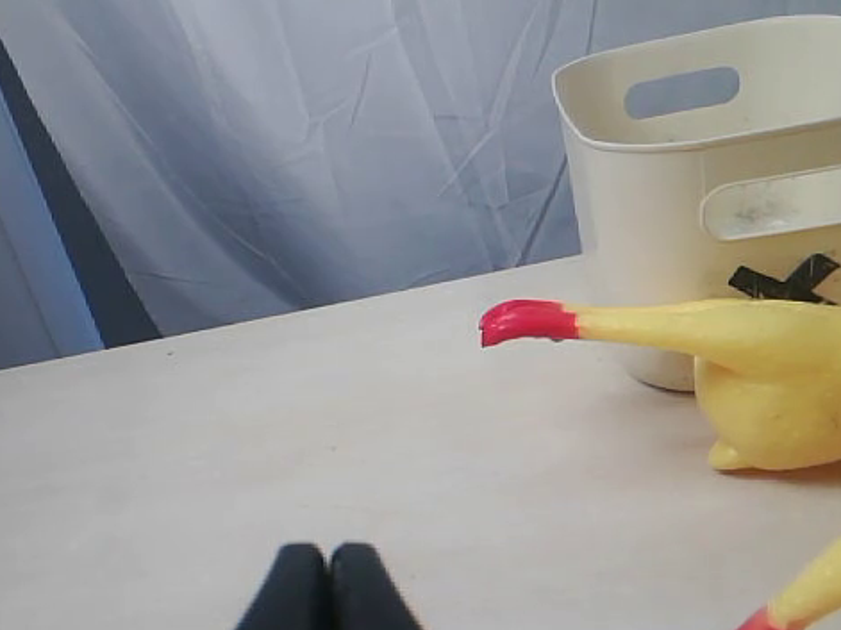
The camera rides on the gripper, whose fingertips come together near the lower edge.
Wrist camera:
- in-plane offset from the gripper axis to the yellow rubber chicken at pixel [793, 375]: 0.201 meters right; 0.064 meters down
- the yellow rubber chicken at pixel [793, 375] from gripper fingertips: 0.330 meters
